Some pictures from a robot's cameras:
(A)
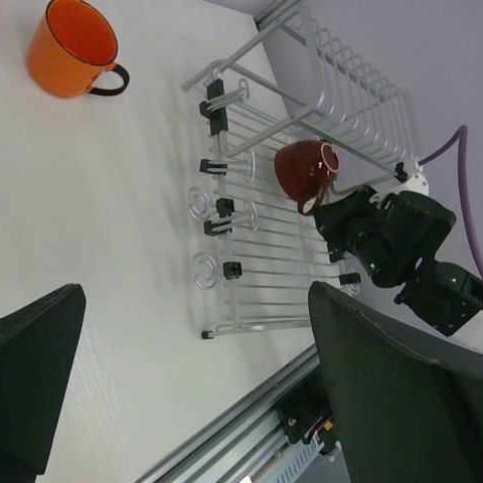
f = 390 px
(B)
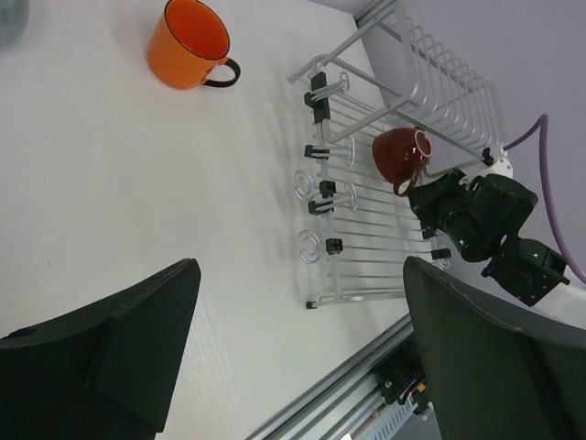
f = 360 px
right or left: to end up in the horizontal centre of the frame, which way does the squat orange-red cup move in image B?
right
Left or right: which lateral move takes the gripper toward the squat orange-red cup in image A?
left
